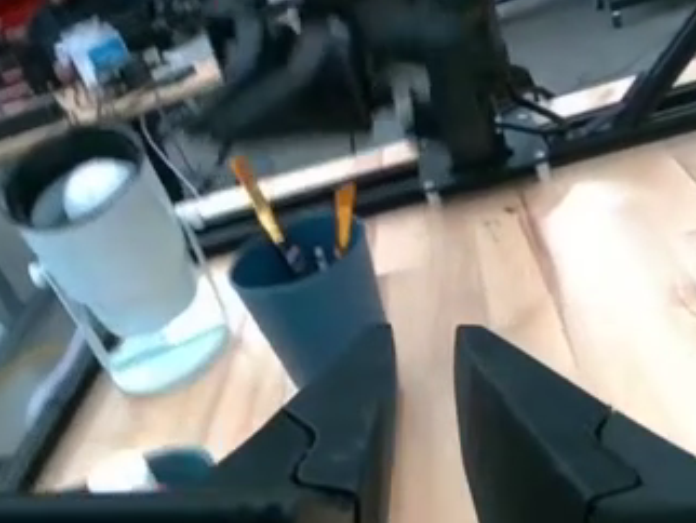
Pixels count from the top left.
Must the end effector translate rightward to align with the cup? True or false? False
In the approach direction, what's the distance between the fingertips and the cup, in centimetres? 25.9 cm from the fingertips.
